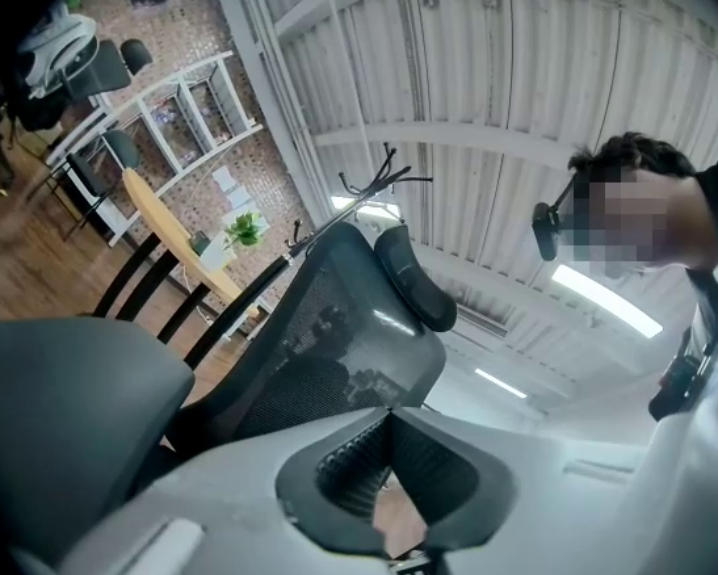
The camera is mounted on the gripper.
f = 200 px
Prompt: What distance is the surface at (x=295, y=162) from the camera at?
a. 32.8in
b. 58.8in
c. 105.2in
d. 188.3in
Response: c.

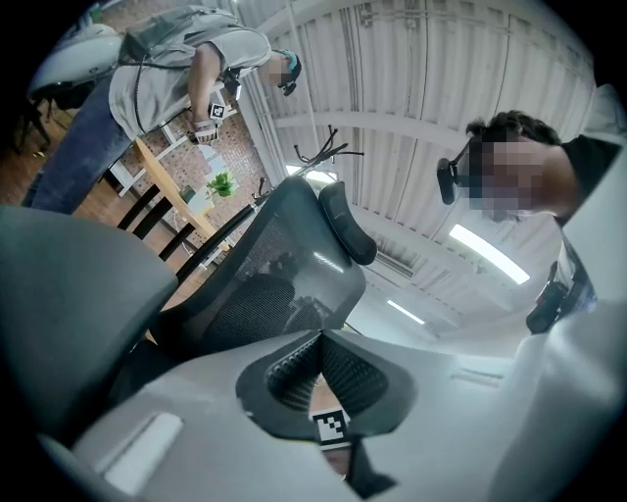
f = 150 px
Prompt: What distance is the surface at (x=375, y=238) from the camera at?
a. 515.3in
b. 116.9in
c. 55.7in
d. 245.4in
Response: b.

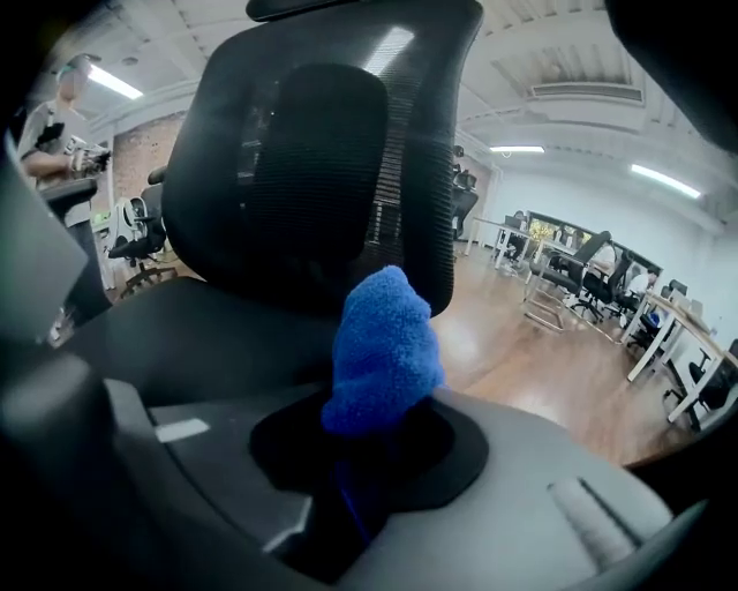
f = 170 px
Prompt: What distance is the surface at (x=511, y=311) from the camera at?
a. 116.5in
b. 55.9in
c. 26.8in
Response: b.

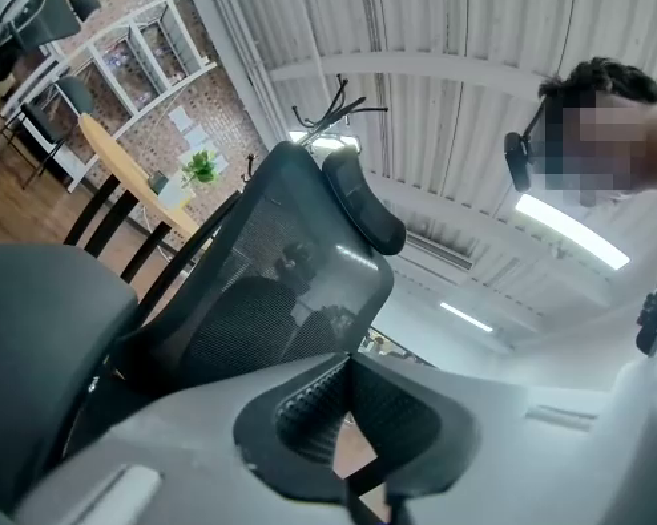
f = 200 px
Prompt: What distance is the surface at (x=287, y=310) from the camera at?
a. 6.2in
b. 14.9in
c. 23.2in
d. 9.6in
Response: b.

